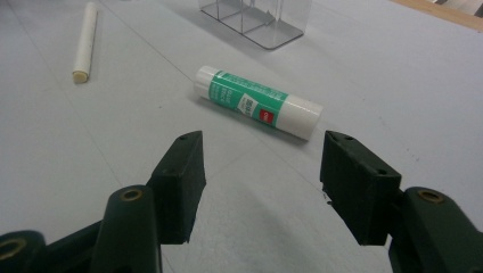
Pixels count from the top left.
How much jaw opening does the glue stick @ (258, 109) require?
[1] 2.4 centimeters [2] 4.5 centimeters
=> [1] 2.4 centimeters
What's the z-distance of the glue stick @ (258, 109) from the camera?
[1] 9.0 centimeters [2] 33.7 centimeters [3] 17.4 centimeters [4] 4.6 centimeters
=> [3] 17.4 centimeters
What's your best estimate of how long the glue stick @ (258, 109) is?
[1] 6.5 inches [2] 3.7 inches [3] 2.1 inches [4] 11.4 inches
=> [2] 3.7 inches
